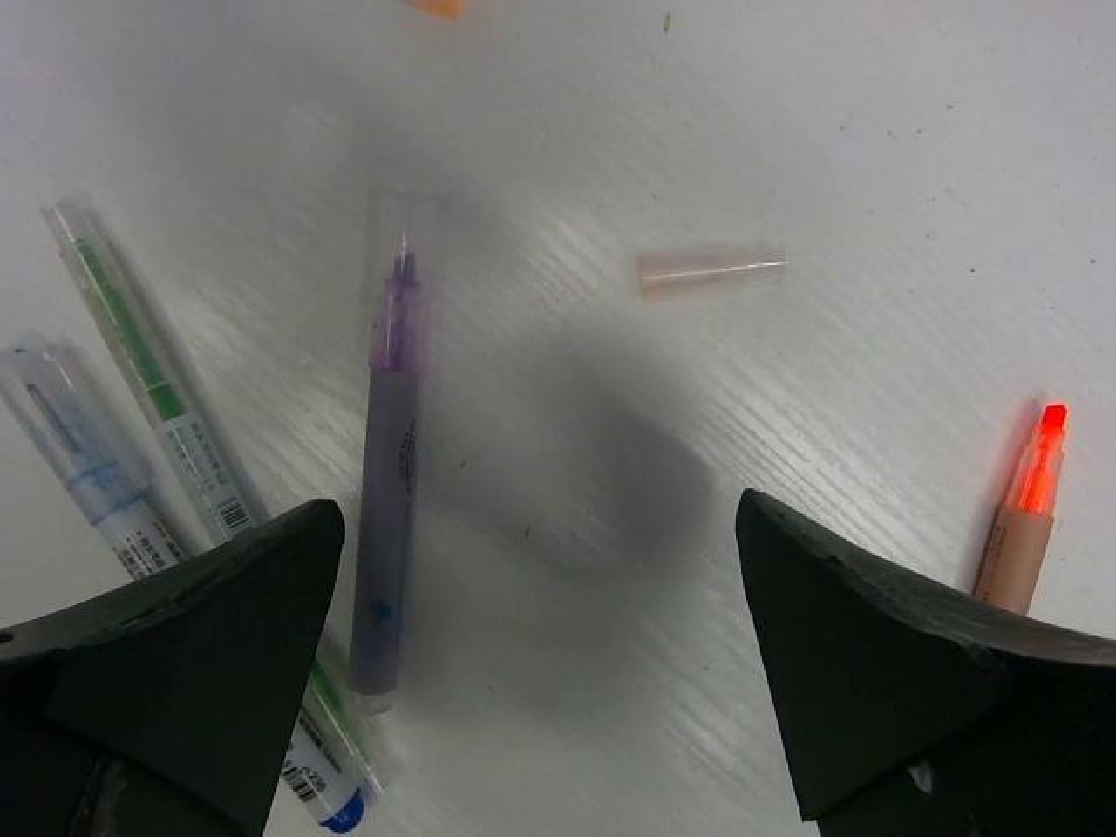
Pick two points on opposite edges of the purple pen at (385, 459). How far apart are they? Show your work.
Actual span ≈ 11.6 cm
Edges: (363, 695), (410, 195)
Apparent span = sqrt((410 - 363)^2 + (695 - 195)^2) = 502 px
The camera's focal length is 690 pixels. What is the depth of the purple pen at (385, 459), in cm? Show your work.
Distance = focal length * actual span / apparent span = 690 * 11.6 / 502 = 15.9 cm
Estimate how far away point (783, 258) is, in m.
0.157
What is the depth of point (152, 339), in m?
0.155
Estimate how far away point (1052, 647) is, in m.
0.068
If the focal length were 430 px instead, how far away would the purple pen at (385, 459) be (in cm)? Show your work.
Distance = focal length * actual span / apparent span = 430 * 11.6 / 502 = 9.9 cm
